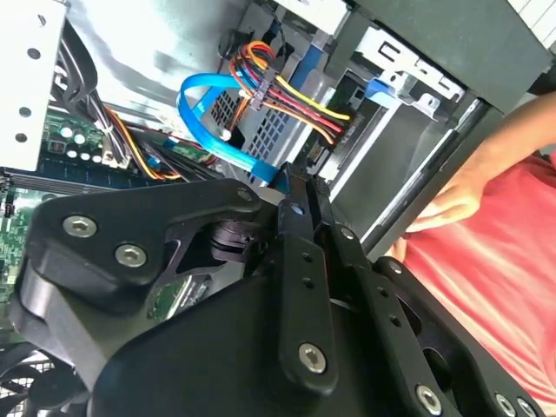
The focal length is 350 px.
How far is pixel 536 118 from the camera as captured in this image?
1.765 feet

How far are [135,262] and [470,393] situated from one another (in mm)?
85

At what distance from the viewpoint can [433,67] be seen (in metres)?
0.165

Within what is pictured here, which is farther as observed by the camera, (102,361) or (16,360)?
(16,360)

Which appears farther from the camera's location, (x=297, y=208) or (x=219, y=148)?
(x=219, y=148)

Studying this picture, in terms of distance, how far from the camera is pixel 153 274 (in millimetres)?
72

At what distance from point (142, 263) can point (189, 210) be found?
25 mm

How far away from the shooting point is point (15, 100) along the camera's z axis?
4.40 inches

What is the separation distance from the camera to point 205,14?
26.9 centimetres

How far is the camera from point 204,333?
0.069 m

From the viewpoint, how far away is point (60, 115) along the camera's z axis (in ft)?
0.852

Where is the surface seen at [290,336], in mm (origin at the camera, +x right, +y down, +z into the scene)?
(3, 25, 67)

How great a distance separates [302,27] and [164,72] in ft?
0.436

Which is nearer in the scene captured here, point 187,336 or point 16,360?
point 187,336

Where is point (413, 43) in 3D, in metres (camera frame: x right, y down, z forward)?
(0.059, -0.070, 0.147)

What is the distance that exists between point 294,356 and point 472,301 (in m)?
0.676

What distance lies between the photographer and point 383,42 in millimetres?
146

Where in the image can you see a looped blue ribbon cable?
(195, 129)
